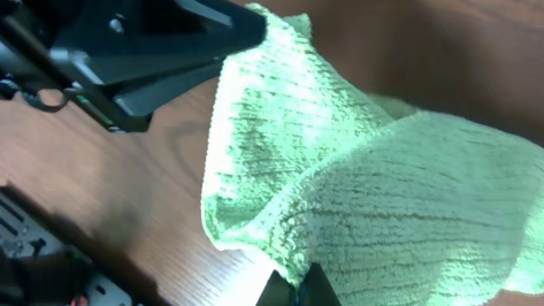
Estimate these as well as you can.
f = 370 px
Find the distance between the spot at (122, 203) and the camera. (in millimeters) 455 mm
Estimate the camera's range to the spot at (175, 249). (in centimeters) 41 cm
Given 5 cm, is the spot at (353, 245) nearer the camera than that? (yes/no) no
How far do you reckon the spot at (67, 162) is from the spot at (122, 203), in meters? 0.11 m
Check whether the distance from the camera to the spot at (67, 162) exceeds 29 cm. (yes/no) yes
